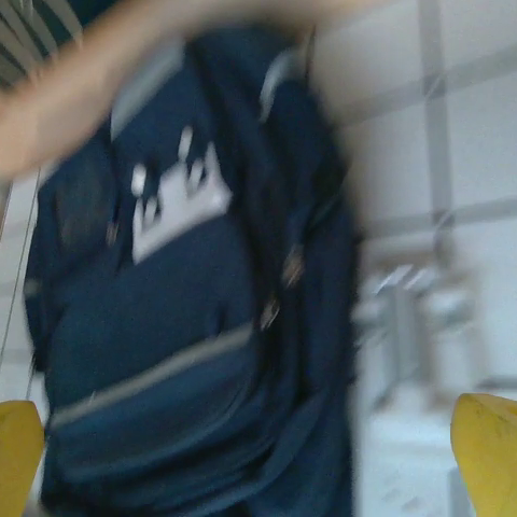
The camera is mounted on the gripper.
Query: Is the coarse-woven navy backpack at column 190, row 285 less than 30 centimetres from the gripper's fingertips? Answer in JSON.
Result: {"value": true}
